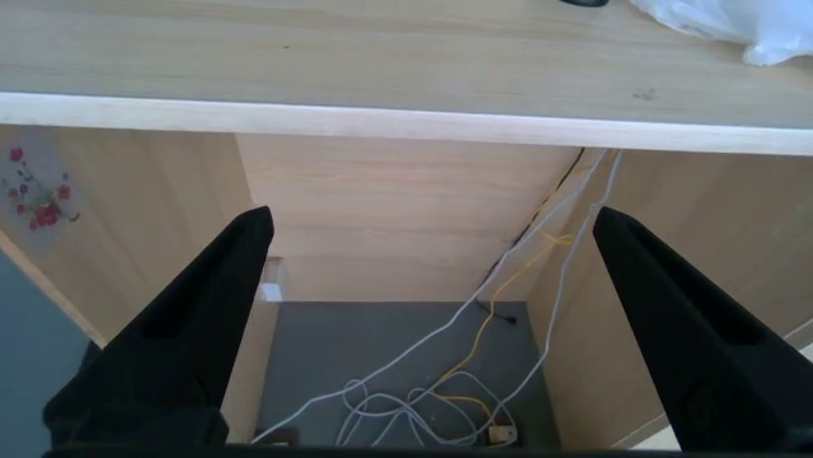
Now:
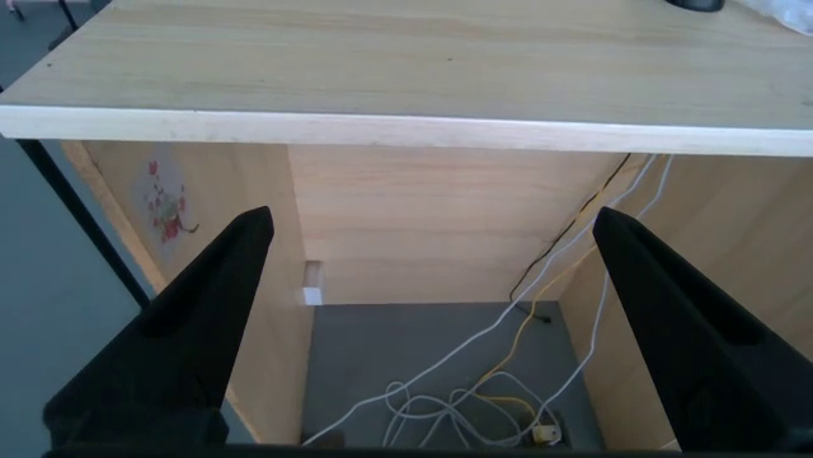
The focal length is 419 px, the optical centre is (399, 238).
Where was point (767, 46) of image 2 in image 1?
[632, 40]
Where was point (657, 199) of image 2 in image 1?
[608, 199]
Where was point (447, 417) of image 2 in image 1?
[404, 416]
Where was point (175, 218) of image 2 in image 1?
[50, 205]
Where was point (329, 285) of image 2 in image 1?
[289, 282]
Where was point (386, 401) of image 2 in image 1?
[343, 398]
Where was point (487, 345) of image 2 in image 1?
[448, 344]
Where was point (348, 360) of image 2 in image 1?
[307, 357]
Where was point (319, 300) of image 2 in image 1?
[279, 297]
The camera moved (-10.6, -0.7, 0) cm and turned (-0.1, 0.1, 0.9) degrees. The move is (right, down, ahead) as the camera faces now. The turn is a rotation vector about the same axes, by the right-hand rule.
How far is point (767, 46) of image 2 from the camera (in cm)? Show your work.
Same point in image 1: (632, 40)
Lens distortion: too large to triangulate
Estimated depth ≈ 30.9 cm
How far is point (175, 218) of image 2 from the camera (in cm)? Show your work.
Same point in image 1: (50, 205)
Lens distortion: small
Corrected for the turn = (50, 205) rotated by (0.1, -0.1, -0.9) degrees = (48, 210)
Shift in x = 48 − 175 = -127 px
Pixels from centre = 48 − 399 = -351 px
Depth = (focal length × move right − pixels from centre × move ahead) ÷ shift = (419 × (-10.6) − (-351) × 0) ÷ (-127) = (-4441.4 − 0) ÷ (-127) = -4441.4 ÷ (-127) = 35.0 cm
